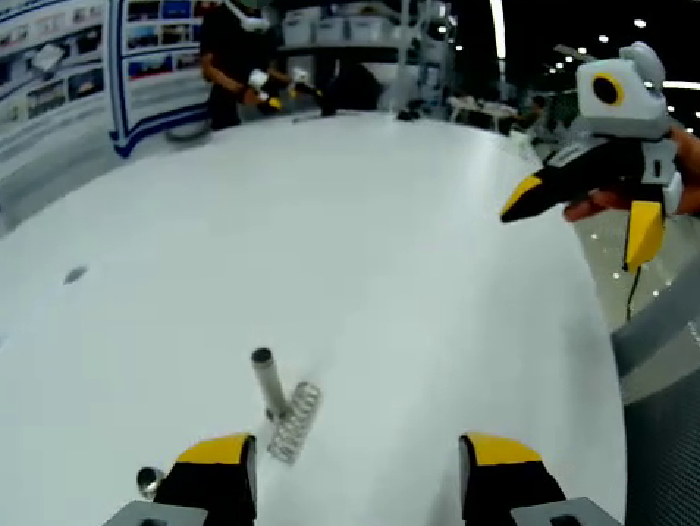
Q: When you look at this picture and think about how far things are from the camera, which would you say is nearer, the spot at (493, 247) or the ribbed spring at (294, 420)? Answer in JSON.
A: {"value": "ribbed spring at (294, 420)"}
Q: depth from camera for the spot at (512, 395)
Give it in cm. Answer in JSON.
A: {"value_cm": 18.3}
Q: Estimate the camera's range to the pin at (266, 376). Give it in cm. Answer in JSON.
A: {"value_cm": 14.4}
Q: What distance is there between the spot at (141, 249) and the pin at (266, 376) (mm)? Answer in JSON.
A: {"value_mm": 304}
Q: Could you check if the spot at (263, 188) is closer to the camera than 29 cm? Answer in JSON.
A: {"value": false}
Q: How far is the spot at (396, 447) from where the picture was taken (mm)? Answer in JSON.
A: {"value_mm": 156}
